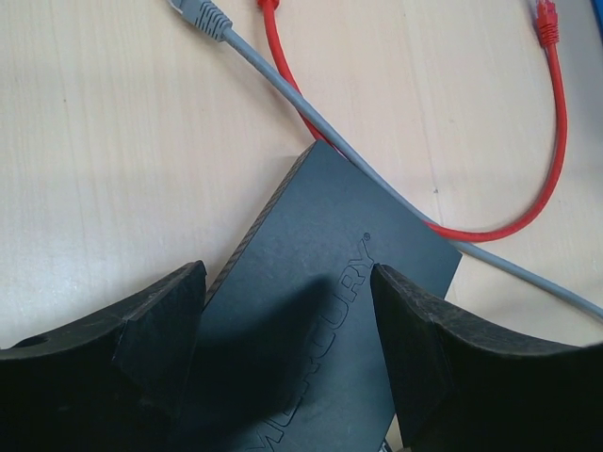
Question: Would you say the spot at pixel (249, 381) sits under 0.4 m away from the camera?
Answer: yes

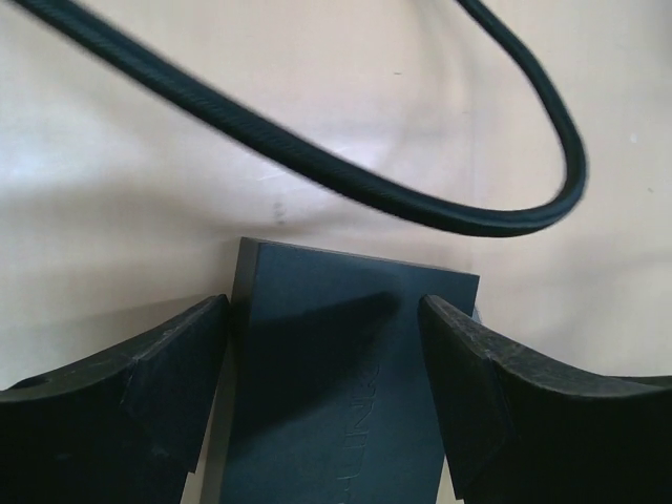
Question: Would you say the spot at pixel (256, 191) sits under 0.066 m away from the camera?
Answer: no

